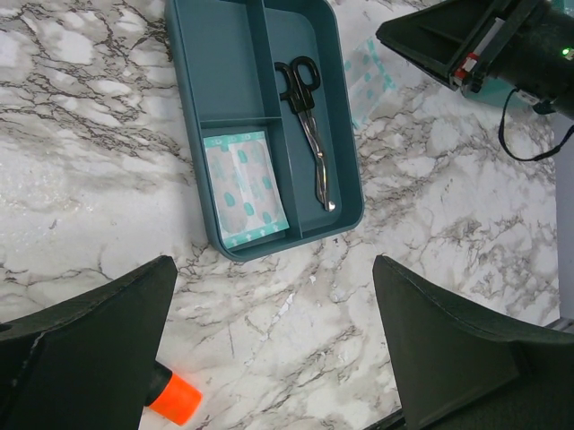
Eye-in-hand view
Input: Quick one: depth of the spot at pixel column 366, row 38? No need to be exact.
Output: About 39 cm
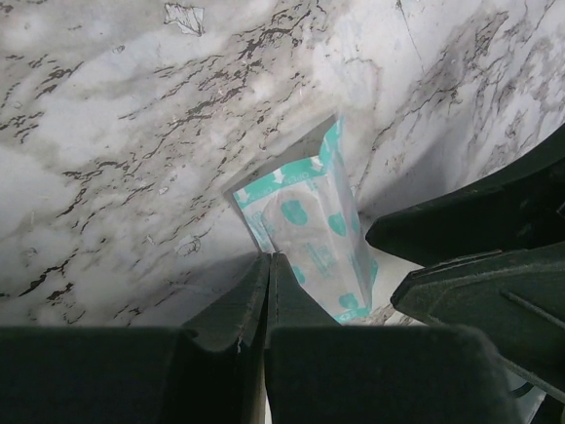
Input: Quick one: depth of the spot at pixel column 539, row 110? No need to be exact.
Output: About 30 cm
